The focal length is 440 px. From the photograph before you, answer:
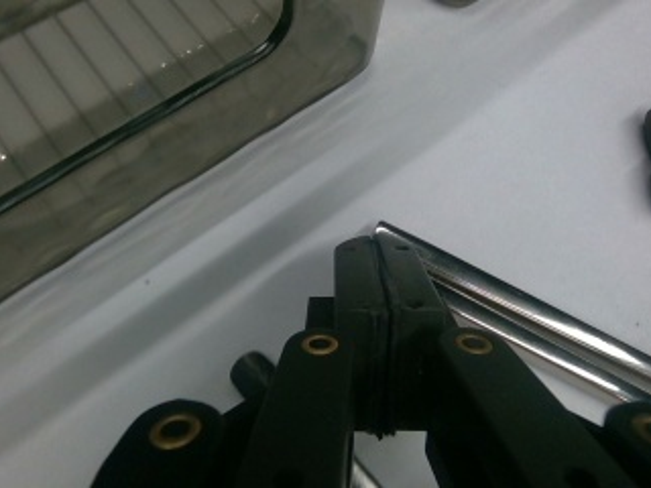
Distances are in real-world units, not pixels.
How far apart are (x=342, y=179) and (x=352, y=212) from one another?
1.0 centimetres

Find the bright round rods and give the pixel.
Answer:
[550, 326]

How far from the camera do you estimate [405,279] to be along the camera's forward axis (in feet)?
0.270

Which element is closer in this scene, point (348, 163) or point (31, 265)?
point (31, 265)

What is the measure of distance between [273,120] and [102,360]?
0.076 m

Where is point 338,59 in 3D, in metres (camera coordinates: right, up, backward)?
(0.004, 0.050, -0.119)

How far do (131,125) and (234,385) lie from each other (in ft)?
0.204

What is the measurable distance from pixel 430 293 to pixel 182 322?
0.210 ft

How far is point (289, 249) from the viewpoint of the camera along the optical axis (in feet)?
0.386

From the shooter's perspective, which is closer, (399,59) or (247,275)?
(247,275)

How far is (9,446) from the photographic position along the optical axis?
101mm

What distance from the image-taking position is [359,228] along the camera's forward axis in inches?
4.74

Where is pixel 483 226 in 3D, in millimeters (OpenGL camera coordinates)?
(44, 5, -122)

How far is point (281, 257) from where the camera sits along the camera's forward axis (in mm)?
117

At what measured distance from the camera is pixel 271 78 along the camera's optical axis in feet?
0.345

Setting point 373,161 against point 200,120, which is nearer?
point 200,120

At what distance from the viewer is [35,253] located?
0.336 feet

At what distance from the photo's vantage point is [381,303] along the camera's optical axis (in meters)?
0.077
